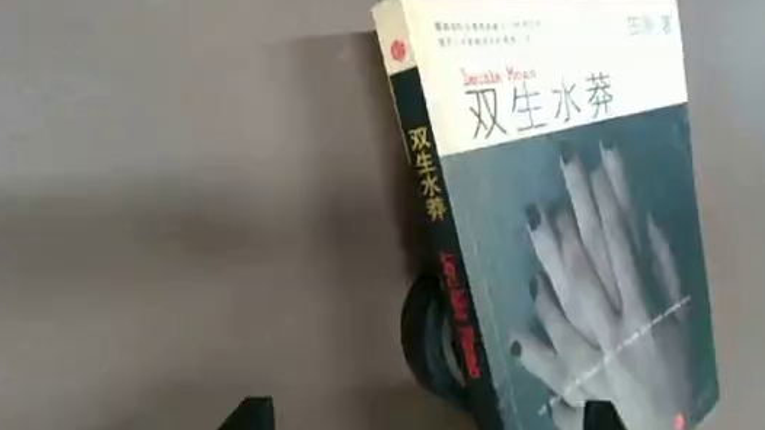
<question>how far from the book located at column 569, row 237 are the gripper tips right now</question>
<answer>9.3 centimetres</answer>
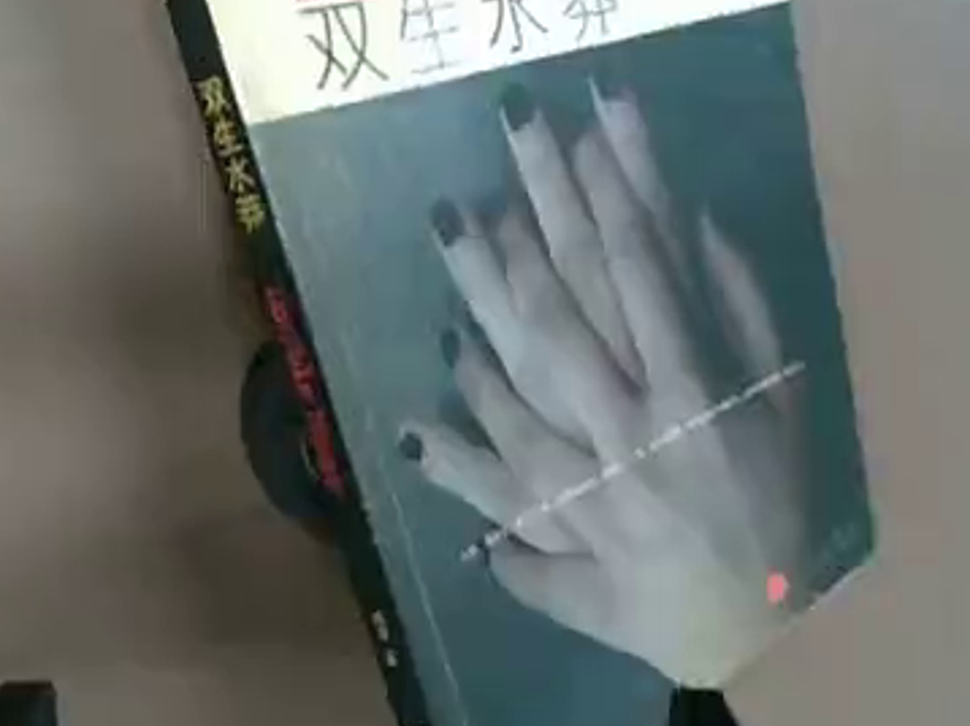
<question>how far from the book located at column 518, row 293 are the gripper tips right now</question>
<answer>10.5 centimetres</answer>
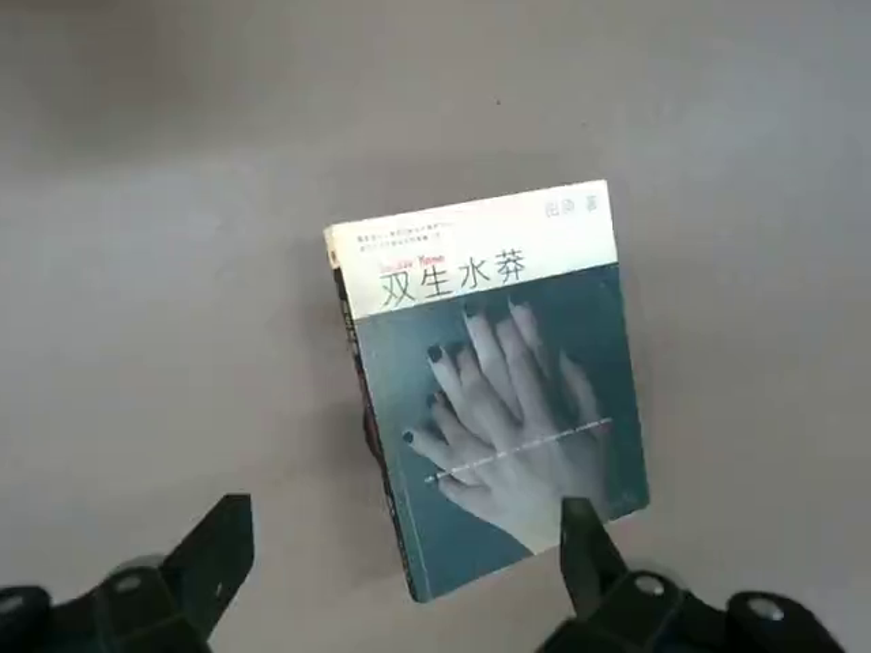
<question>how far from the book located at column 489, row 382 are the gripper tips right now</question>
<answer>15.5 centimetres</answer>
